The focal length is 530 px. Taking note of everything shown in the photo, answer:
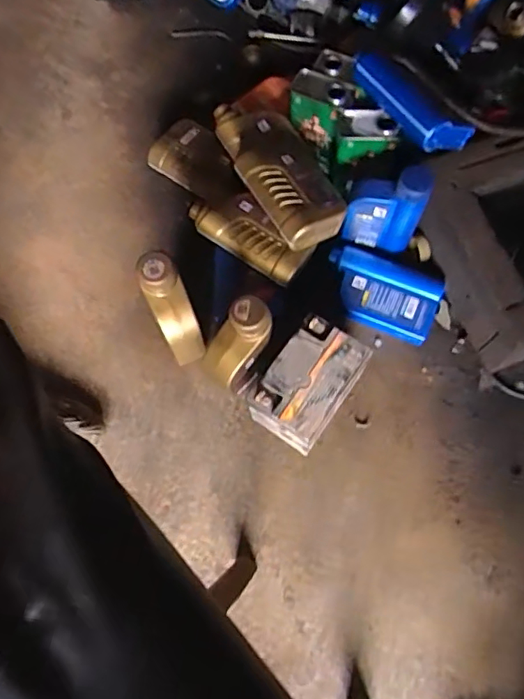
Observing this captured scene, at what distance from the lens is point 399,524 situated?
2.982 ft

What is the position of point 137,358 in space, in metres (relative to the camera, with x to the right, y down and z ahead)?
(-0.234, 0.016, 1.002)

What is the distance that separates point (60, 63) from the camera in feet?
4.233

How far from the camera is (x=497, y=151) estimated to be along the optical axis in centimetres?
97.7

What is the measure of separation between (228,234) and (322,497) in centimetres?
49.7

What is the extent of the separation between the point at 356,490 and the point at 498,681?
36.0 cm

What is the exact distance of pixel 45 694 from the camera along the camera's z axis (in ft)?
1.023

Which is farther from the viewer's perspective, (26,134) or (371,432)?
(26,134)

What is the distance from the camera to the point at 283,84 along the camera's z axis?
1119mm

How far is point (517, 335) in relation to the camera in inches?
35.14

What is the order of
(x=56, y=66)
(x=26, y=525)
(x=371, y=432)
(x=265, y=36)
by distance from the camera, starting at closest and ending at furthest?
(x=26, y=525)
(x=371, y=432)
(x=265, y=36)
(x=56, y=66)

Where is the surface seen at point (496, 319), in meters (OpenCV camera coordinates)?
(0.400, -0.052, 0.911)

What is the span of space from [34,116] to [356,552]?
1.161 meters

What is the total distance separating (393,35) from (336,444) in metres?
0.765

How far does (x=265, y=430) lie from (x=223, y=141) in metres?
0.578

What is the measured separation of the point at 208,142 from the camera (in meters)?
1.094

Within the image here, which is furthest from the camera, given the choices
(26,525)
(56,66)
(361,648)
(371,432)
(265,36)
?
(56,66)

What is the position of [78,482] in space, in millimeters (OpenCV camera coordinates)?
(-130, 94, 378)

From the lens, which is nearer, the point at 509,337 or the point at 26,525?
the point at 26,525

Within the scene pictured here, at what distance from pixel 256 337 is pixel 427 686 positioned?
0.609 metres

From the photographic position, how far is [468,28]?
112.2 centimetres

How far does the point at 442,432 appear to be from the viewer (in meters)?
0.973
